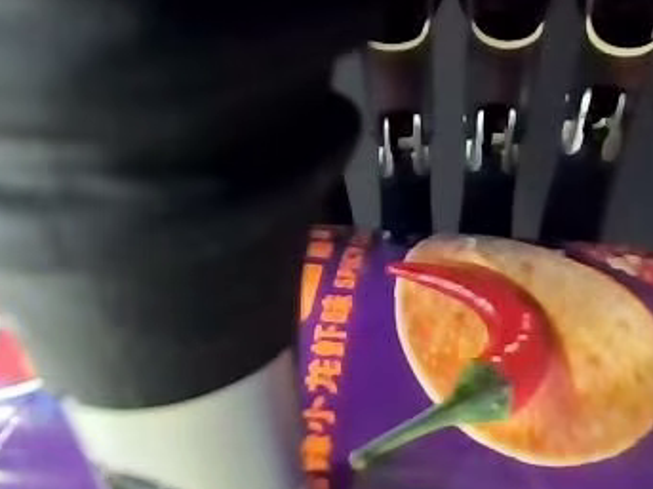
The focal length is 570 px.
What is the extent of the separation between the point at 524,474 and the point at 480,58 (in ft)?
0.275

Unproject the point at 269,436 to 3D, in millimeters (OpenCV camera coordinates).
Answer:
(-6, 22, 68)

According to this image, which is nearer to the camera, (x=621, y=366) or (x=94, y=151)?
(x=94, y=151)

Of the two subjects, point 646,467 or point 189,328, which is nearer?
point 189,328

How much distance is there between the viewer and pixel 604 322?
0.087 meters

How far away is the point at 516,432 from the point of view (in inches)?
3.24

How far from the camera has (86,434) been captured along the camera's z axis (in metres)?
0.067

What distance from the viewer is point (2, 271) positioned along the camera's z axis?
54mm

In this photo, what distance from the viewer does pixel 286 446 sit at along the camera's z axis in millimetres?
71

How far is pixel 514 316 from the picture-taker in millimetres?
89

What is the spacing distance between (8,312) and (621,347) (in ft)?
0.261

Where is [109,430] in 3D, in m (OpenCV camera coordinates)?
(-0.023, 0.020, 0.064)

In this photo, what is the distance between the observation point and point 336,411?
87mm

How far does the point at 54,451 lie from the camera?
0.092 meters

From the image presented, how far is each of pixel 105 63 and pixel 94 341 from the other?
26mm

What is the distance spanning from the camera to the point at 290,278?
0.061 metres

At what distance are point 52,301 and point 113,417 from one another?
0.050 feet

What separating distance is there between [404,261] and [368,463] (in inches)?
1.30

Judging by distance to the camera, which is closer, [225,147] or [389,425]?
[225,147]

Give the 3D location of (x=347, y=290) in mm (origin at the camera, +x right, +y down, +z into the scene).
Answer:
(4, 8, 95)

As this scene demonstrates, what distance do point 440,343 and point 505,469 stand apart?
21 millimetres
